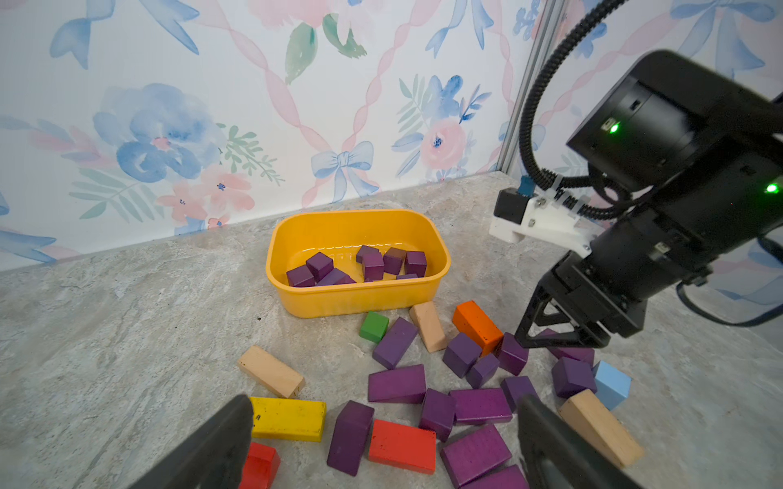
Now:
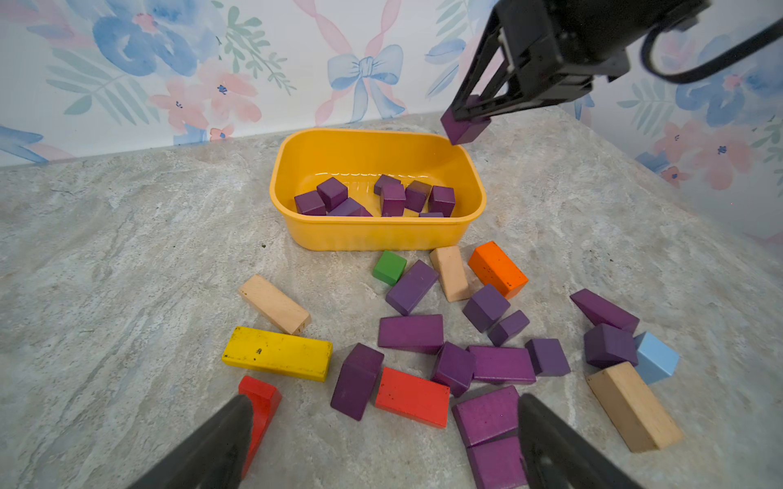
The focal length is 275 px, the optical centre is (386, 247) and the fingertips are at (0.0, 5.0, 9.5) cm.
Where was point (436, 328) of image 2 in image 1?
[419, 377]
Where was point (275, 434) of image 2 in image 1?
out of view
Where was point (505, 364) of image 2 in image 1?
[483, 404]
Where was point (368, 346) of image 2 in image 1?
[359, 402]
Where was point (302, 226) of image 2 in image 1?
[294, 297]
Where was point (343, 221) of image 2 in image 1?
[331, 289]
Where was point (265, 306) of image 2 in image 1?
[263, 374]
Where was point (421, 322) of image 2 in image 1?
[405, 374]
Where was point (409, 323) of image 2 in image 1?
[394, 376]
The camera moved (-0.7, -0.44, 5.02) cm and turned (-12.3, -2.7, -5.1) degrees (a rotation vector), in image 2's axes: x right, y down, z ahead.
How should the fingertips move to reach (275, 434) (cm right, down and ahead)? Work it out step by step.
Match in image 1: out of view, so can't triangulate
Depth ≈ 21.8 cm
Right of the camera ≈ -8.8 cm
Down from the camera ≈ 13.9 cm
From the fingertips = (right, down, depth) - fingertips = (-8.8, 13.9, 21.8) - (0.0, 5.0, 9.5) = (-8.8, 8.9, 12.3) cm
Would closing now pinch that exact spot? no
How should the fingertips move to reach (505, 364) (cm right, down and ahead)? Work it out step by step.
Match in image 1: (483, 404)
Lens distortion: small, but non-square pixels can throw off triangulation
Depth ≈ 25.4 cm
Right of the camera ≈ 11.0 cm
Down from the camera ≈ 10.1 cm
From the fingertips = (right, down, depth) - fingertips = (11.0, 10.1, 25.4) - (0.0, 5.0, 9.5) = (11.0, 5.1, 15.9) cm
Would closing now pinch that exact spot? no
